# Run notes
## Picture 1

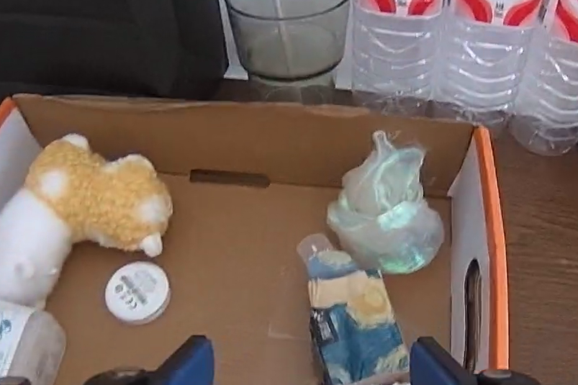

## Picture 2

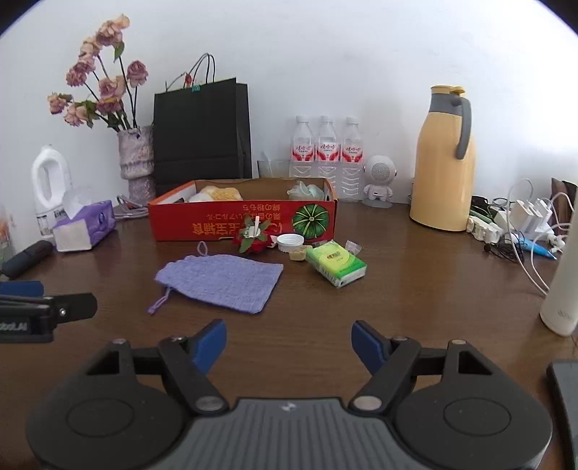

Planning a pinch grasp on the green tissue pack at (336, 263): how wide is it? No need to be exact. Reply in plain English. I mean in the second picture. I'd estimate 7 centimetres.
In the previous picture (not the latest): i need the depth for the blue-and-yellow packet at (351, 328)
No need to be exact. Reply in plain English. About 27 centimetres.
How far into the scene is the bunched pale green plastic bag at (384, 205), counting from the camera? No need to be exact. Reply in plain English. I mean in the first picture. Its depth is about 29 centimetres.
